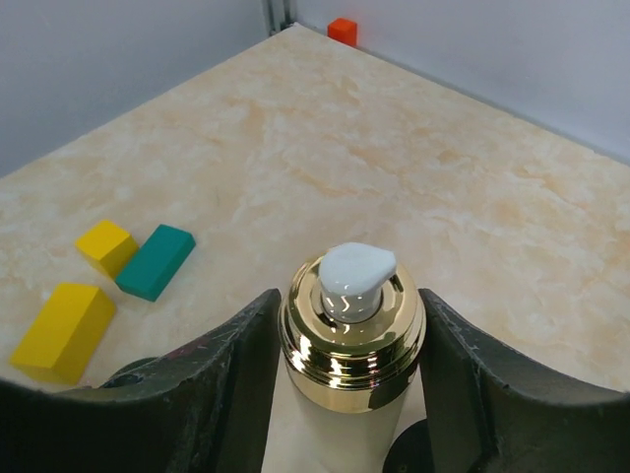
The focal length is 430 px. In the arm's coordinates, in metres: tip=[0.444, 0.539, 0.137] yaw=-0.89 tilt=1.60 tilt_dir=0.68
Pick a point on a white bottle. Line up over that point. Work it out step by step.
White bottle: at (352, 307)
Going straight down, the gripper lands at: (348, 411)
Error right in the picture ≈ 0.001 m
Error up in the picture ≈ -0.026 m (as if seen from straight overhead; perspective puts the point's pixel above the landing spot)
Picture right, in the arm's axes = (cos(yaw), sin(yaw)) = (cos(-0.89), sin(-0.89)) = (0.629, -0.777)
Picture up, in the arm's axes = (-sin(yaw), cos(yaw)) = (0.777, 0.629)
Move = error right * picture right + error up * picture up = 0.001 * (0.629, -0.777) + (-0.026) * (0.777, 0.629) = (-0.020, -0.017) m
New position = tip + move = (0.444, 0.539) + (-0.020, -0.017) = (0.424, 0.522) m
Length of the move = sqrt((-0.020)^2 + (-0.017)^2) = 0.026 m
Lined up to begin with (within 0.02 m)? 0.026 >= 0.02, so no
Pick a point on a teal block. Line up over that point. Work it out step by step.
Teal block: at (144, 278)
Going straight down, the gripper lands at: (348, 411)
Error right in the picture ≈ -0.129 m
Error up in the picture ≈ 0.074 m
Picture right, in the arm's axes = (cos(yaw), sin(yaw)) = (cos(-0.89), sin(-0.89)) = (0.629, -0.777)
Picture up, in the arm's axes = (-sin(yaw), cos(yaw)) = (0.777, 0.629)
Move = error right * picture right + error up * picture up = -0.129 * (0.629, -0.777) + 0.074 * (0.777, 0.629) = (-0.024, 0.147) m
New position = tip + move = (0.444, 0.539) + (-0.024, 0.147) = (0.420, 0.686) m
Length of the move = sqrt((-0.024)^2 + 0.147^2) = 0.149 m
Lined up to begin with (within 0.02 m)? 0.149 >= 0.02, so no
